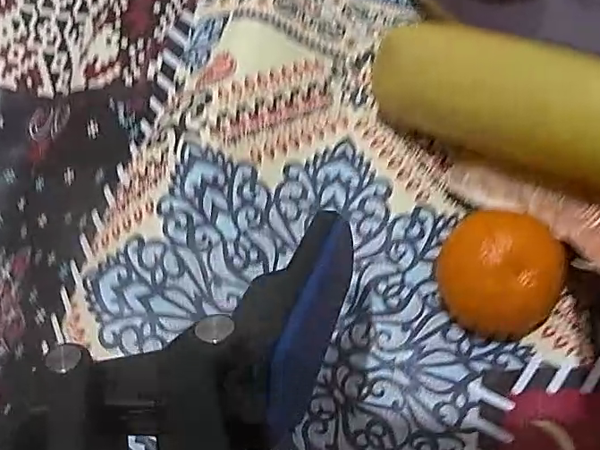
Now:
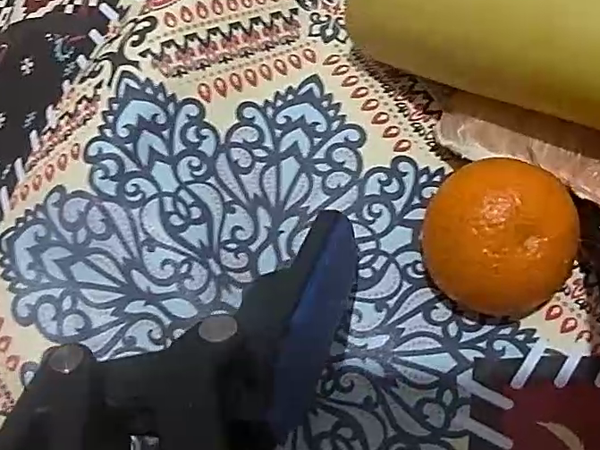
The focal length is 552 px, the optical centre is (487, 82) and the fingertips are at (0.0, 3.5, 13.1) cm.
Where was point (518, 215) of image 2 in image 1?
[513, 252]
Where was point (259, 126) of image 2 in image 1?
[303, 183]
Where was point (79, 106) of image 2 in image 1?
[148, 168]
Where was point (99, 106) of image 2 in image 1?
[167, 168]
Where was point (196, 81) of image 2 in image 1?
[248, 147]
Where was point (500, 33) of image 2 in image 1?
[497, 105]
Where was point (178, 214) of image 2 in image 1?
[239, 256]
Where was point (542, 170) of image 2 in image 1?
[531, 215]
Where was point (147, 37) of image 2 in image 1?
[204, 109]
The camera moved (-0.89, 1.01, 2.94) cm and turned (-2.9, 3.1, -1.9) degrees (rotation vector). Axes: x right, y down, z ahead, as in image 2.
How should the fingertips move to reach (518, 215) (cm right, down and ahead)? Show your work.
Same point in image 1: (513, 252)
Lens distortion: small
Without the rotation = (513, 252) rotated by (2.9, -3.1, 1.9) degrees = (478, 222)
Shift in x = 478 - 518 = -40 px
Pixels from centre = 478 - 487 = -9 px
Depth = (focal length * move right - pixels from centre * move ahead) / shift = (552 * (-0.89) - (-9) * 2.94) / (-40) = (-491.28 - (-26.46)) / (-40) = -464.82 / (-40) = 11.6 cm
Right of the camera = (x - centre x) * depth / focal length = (518 - 487) * 11.6 / 552 = 0.7 cm
Down from the camera = (y - centre y) * depth / focal length = (215 - 82) * 11.6 / 552 = 2.8 cm
From the fingertips = (right, down, depth) - fingertips = (0.7, 2.8, 11.6) - (0.0, 3.5, 13.1) = (0.7, -0.7, -1.5) cm
Would closing now pinch that exact spot? yes
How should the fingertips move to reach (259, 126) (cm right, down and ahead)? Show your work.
Same point in image 1: (303, 183)
Lens distortion: too large to triangulate
Depth by eye ≈ 14.0 cm
Right of the camera ≈ -6.2 cm
Down from the camera ≈ 1.2 cm
From the fingertips = (right, down, depth) - fingertips = (-6.2, 1.2, 14.0) - (0.0, 3.5, 13.1) = (-6.2, -2.3, 0.9) cm
Would closing now pinch that exact spot? no
